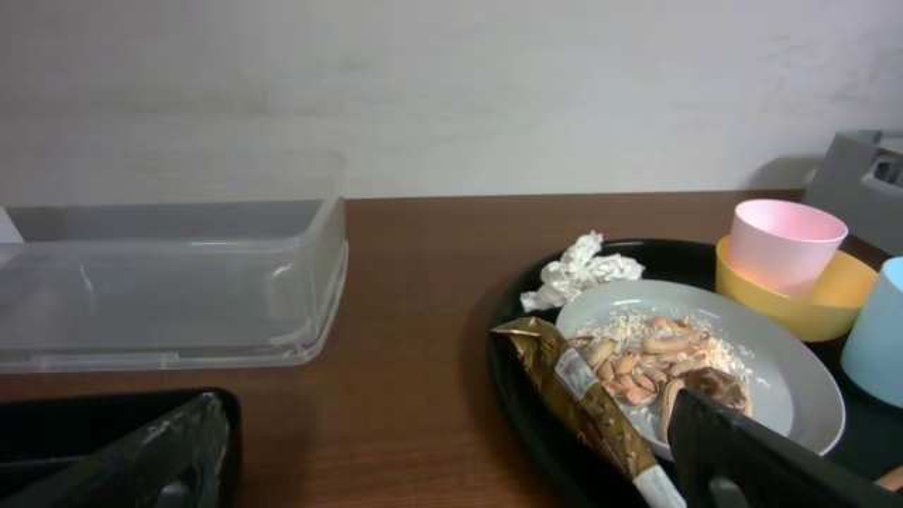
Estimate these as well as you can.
To slide the blue cup away from the gold-brown wrapper, which way do I push it, left or right, from the camera's view?
right
Would the left arm have the shorter reach to the blue cup, if arms stood at the photo's left and right edges?
no
Compared with the right side of the image, does the left side show more or less of the gold-brown wrapper?
less
Facing the lens head-on, would the plate located at column 797, row 402 be off to your right or left?
left
